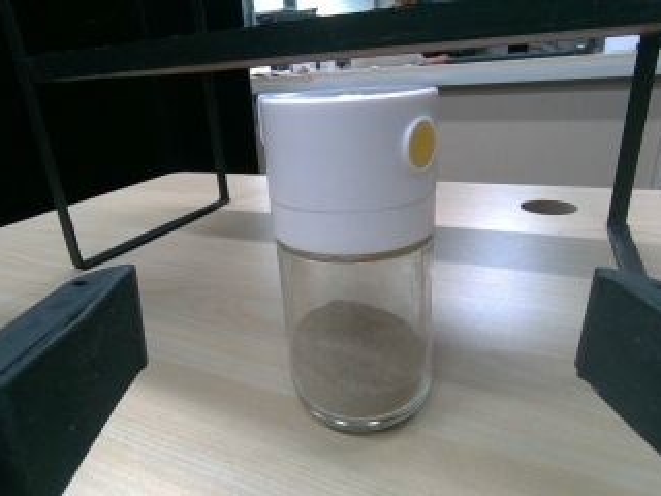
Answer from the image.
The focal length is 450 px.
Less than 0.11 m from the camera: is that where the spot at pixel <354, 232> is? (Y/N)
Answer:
N
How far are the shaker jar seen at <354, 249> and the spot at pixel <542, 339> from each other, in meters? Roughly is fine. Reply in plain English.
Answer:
As the crow flies, the shaker jar seen at <354, 249> to the spot at pixel <542, 339> is 0.17 m.
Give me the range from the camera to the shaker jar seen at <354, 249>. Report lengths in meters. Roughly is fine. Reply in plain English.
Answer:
Along the camera's viewing axis, the shaker jar seen at <354, 249> is 0.19 m out.
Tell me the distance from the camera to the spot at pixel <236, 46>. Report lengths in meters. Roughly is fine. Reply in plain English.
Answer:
Looking through the camera, the spot at pixel <236, 46> is about 0.28 m away.
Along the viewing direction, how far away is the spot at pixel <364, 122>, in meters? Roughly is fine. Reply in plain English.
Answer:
Measured from the camera, the spot at pixel <364, 122> is 0.16 m away.
